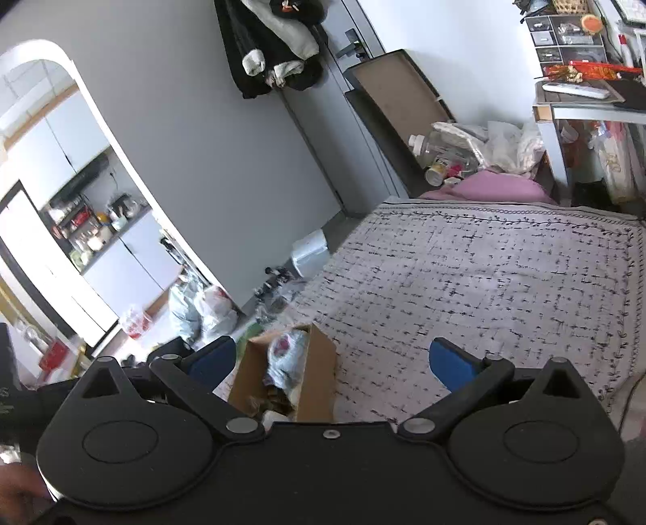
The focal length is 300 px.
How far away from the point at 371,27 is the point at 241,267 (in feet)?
4.38

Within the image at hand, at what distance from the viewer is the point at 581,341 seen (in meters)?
0.31

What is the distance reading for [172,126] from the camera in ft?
3.95

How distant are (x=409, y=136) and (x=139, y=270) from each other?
2.37m

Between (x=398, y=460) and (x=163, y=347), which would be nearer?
(x=398, y=460)

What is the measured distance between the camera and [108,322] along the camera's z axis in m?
2.40

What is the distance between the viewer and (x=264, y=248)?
5.443 ft

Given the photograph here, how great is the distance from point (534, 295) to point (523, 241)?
13.8 cm

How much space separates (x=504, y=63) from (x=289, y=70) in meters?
0.88

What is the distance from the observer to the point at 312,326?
49.8 centimetres

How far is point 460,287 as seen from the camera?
515 mm

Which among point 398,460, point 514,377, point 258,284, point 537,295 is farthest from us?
point 258,284

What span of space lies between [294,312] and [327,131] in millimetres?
1200

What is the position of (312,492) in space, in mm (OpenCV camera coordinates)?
(-3, 37, 39)

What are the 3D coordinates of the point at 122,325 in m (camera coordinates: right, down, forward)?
(-1.744, 0.490, 2.035)

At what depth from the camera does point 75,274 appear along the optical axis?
210.1cm

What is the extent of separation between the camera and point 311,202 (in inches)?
71.16

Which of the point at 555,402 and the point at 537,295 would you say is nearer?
the point at 555,402

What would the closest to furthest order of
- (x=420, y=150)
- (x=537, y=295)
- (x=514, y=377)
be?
1. (x=514, y=377)
2. (x=537, y=295)
3. (x=420, y=150)

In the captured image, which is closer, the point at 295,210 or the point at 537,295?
the point at 537,295

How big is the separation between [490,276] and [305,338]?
1.132 ft

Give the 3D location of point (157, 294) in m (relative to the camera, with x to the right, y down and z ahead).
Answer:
(-1.544, 0.247, 2.354)

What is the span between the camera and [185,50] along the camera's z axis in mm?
1109
